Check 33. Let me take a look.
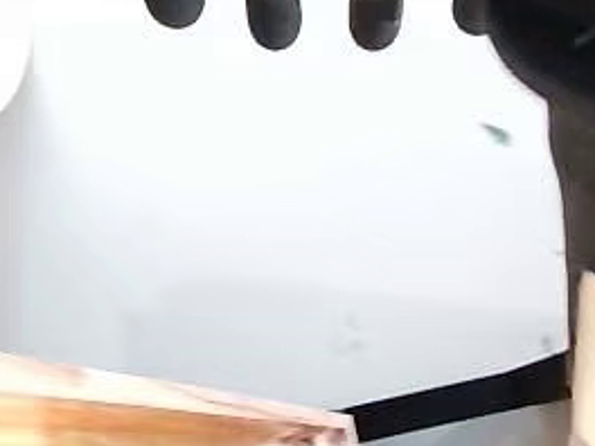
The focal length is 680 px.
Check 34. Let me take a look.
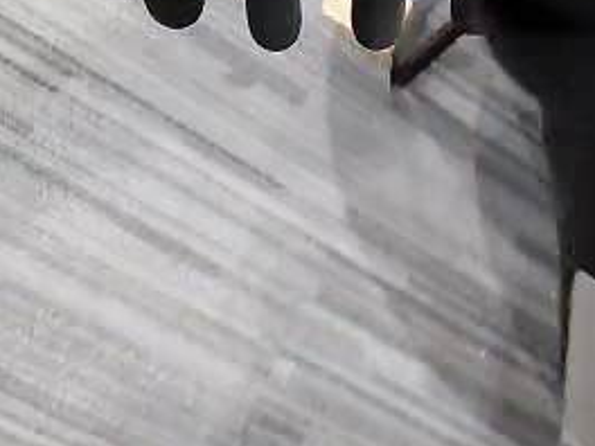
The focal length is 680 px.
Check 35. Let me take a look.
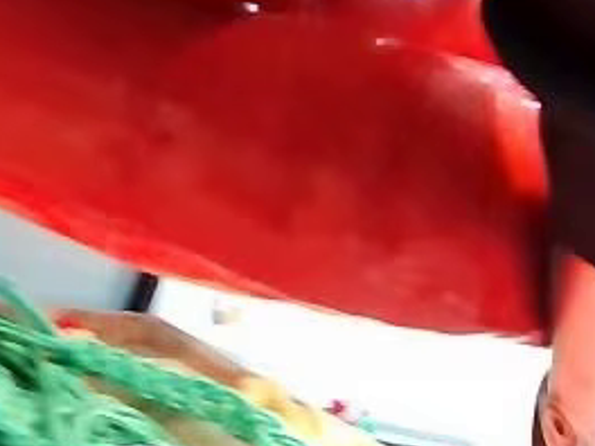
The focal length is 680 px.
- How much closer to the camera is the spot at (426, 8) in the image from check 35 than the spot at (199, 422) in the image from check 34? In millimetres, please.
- 474 millimeters
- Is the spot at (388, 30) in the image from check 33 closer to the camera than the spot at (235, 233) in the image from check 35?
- no
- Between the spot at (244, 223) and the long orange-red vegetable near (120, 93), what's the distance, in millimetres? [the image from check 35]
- 28 millimeters
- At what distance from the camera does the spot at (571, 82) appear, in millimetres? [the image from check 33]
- 76 millimeters
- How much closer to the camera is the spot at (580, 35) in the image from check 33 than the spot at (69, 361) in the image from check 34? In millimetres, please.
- 490 millimeters
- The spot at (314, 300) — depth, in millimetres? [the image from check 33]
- 851 millimeters
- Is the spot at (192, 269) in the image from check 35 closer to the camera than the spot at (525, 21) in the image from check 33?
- no
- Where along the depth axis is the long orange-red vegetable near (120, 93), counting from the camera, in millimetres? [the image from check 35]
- 105 millimeters
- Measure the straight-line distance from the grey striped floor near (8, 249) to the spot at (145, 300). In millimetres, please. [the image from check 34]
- 117 millimeters
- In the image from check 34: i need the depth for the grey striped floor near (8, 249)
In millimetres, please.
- 572 millimeters
